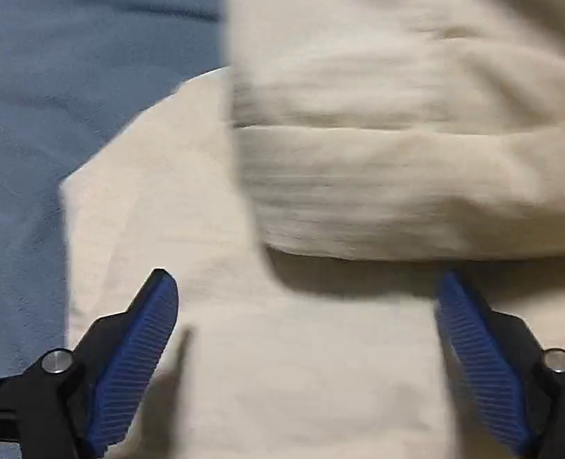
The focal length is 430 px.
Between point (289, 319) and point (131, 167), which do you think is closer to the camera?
point (289, 319)

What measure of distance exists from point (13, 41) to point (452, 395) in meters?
0.443

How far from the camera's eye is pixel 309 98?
0.120m

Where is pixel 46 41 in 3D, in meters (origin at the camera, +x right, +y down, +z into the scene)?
(-0.216, -0.159, 0.317)

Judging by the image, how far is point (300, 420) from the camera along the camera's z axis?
4.77 inches

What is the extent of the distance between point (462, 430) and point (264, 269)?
88 mm

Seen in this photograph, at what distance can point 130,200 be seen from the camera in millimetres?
184

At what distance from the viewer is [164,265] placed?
16.2 centimetres

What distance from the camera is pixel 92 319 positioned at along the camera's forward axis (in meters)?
0.151

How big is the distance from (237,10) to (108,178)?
102 mm

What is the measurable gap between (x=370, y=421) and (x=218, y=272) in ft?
0.248

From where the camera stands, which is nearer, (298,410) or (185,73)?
(298,410)

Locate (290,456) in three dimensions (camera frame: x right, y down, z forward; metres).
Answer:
(0.001, 0.068, 0.115)

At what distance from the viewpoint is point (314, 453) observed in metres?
0.115

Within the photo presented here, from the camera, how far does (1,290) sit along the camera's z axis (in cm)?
18.6

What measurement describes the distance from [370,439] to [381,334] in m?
0.035

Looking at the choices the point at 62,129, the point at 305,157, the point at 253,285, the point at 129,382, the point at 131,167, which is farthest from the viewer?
the point at 62,129

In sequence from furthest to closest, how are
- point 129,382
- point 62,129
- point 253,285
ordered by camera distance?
point 62,129 → point 253,285 → point 129,382

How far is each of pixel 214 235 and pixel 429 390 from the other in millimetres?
98

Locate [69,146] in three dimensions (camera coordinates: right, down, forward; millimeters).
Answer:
(-130, -46, 236)

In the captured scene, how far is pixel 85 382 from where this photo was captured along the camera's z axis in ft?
0.243

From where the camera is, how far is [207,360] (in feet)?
0.452

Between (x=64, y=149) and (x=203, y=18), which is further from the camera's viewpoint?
(x=203, y=18)
